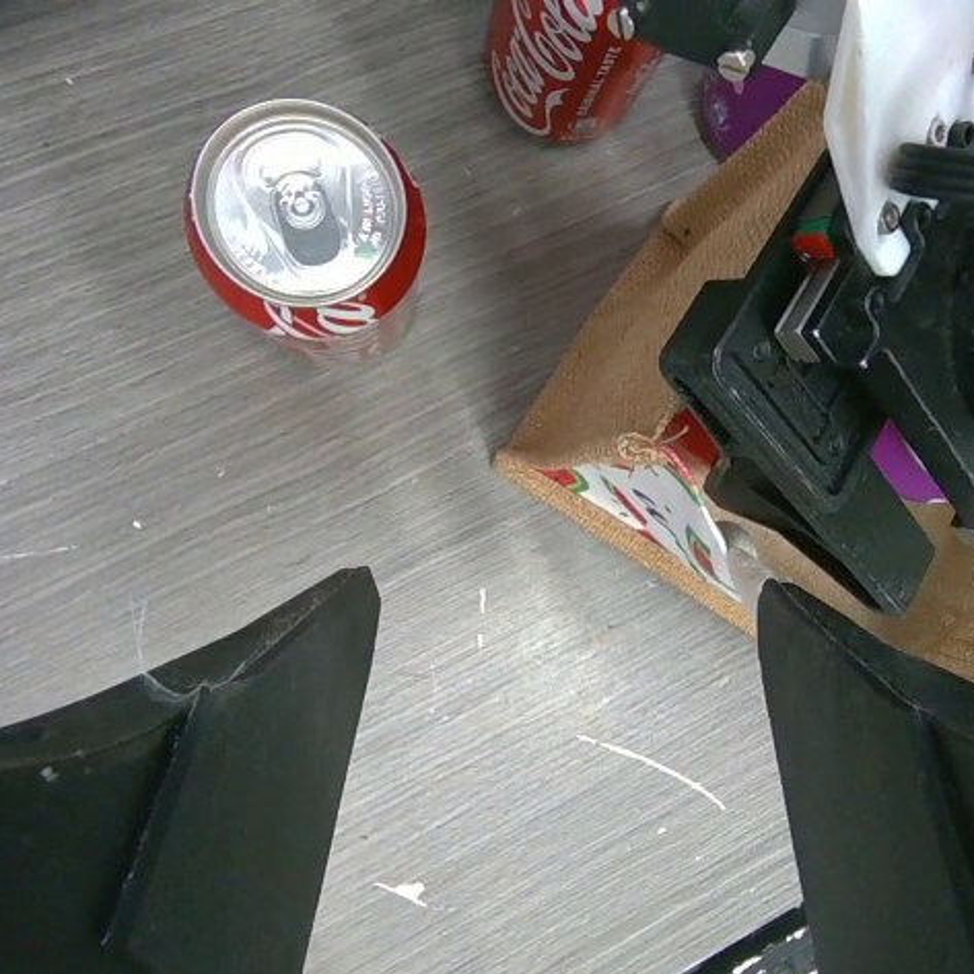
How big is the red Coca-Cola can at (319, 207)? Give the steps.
Actual size ≈ 6.0 cm
Endpoints: (260, 327), (361, 125)
Apparent size = sqrt((361 - 260)^2 + (327 - 125)^2) = 226 px
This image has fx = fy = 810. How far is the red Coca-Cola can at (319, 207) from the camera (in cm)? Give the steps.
Distance = focal length * actual size / apparent size = 810 * 6.0 / 226 = 21.5 cm
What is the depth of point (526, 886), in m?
0.353
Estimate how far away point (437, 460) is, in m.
0.334
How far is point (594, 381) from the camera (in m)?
0.282
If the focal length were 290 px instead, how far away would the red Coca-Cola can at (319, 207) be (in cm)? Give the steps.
Distance = focal length * actual size / apparent size = 290 * 6.0 / 226 = 7.7 cm
